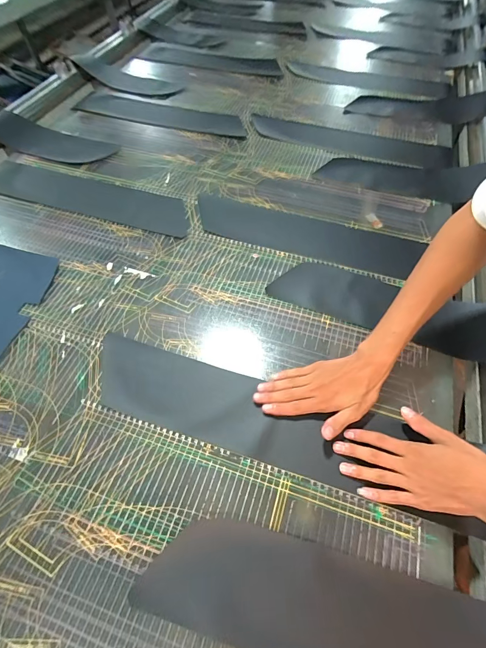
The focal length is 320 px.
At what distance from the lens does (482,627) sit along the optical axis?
13.18 inches

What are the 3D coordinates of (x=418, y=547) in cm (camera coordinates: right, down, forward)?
(21.5, 27.3, 38.2)

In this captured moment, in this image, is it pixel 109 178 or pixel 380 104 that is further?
pixel 380 104

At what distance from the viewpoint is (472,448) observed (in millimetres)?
374

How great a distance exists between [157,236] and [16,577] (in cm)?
56.7

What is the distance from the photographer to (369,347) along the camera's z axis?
17.93 inches

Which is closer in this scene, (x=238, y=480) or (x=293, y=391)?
(x=238, y=480)

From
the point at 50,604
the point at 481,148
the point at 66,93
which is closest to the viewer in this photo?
the point at 50,604

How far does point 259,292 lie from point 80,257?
0.364 meters

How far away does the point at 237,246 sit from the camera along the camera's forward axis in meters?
0.649

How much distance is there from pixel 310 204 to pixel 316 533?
0.630m

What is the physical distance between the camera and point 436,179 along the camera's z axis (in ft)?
2.508

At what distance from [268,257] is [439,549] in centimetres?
51.5

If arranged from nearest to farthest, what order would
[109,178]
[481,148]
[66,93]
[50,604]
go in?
1. [50,604]
2. [109,178]
3. [481,148]
4. [66,93]

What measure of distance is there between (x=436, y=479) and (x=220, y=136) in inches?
35.30

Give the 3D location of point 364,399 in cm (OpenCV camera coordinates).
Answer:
(17.3, 10.7, 44.4)

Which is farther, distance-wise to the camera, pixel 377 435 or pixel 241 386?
pixel 241 386

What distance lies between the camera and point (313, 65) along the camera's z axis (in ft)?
3.821

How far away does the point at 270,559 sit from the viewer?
0.377 metres

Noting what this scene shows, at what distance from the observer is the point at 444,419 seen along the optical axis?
0.455 metres

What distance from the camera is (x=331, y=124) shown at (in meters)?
0.924

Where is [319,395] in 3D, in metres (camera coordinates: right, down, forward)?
(0.112, 0.104, 0.458)

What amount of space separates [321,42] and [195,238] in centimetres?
123.2
